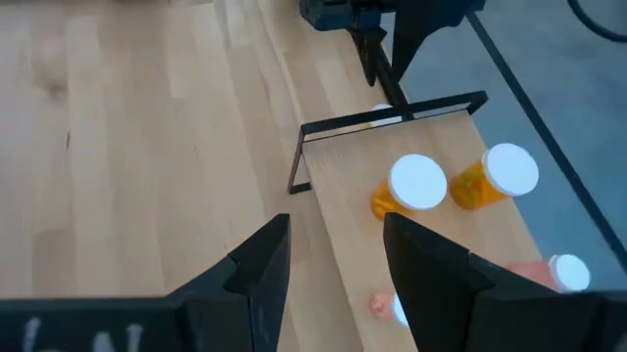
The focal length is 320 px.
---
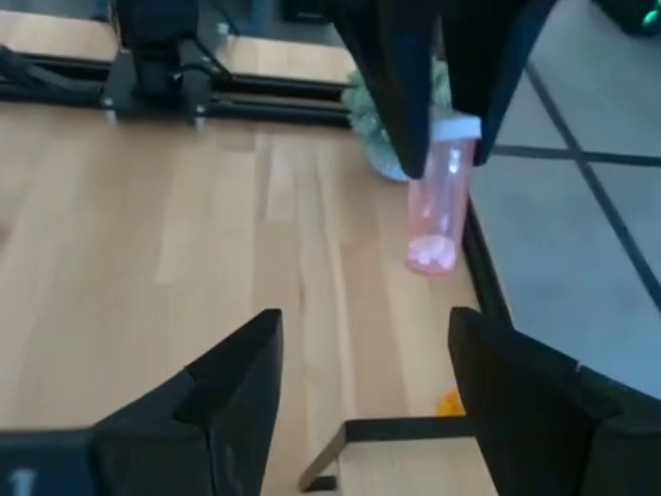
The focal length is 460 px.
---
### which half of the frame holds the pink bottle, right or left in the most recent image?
right

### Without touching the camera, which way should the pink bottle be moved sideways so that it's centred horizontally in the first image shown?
left

